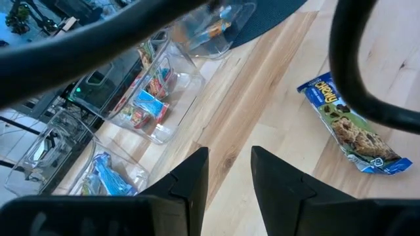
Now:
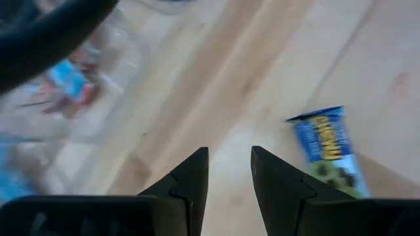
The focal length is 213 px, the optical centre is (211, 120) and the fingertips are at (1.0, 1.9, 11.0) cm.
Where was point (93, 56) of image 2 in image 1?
[167, 91]
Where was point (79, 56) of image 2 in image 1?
[159, 91]
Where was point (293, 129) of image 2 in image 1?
[305, 98]
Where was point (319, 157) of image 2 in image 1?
[323, 102]
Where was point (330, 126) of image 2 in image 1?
[326, 85]
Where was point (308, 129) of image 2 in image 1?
[314, 90]
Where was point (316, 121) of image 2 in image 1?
[317, 84]
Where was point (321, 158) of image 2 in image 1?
[324, 103]
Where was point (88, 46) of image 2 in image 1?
[164, 86]
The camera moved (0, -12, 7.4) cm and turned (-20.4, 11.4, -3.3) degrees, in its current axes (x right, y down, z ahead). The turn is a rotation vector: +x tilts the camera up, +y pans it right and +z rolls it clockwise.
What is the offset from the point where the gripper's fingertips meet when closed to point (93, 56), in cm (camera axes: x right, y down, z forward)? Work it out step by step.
Match in image 1: (167, 91)
Lens distortion: small
Corrected for the turn = (167, 91) rotated by (20.4, -11.4, 3.3) degrees = (115, -4)
Parallax in y = -4 - 56 = -60 px
Pixels from centre = -4 - 120 = -124 px
Depth = (focal length * move down - pixels from centre * move ahead) / parallax = (213 * (-12) - (-124) * 7.4) / (-60) = (-2556 - (-917.6)) / (-60) = -1638.4 / (-60) = 27.3 cm
Right of the camera ~ -15.3 cm
Down from the camera ~ -8.2 cm
Offset = (right, down, depth) - fingertips = (-15.3, -8.2, 27.3) - (1.0, 1.9, 11.0) = (-16.3, -10.1, 16.3) cm
Would closing now pinch that exact spot? no
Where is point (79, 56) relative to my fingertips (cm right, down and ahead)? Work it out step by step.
Match in image 1: (159, 91)
Lens distortion: small
Corrected for the turn = (159, 91) rotated by (20.4, -11.4, 3.3) degrees = (105, -5)
Parallax in y = -5 - 56 = -61 px
Pixels from centre = -5 - 120 = -125 px
Depth = (focal length * move down - pixels from centre * move ahead) / parallax = (213 * (-12) - (-125) * 7.4) / (-61) = (-2556 - (-925)) / (-61) = -1631 / (-61) = 26.7 cm
Right of the camera ~ -16.7 cm
Down from the camera ~ -8.1 cm
Offset = (right, down, depth) - fingertips = (-16.7, -8.1, 26.7) - (1.0, 1.9, 11.0) = (-17.7, -10.0, 15.7) cm
Would closing now pinch that exact spot? no
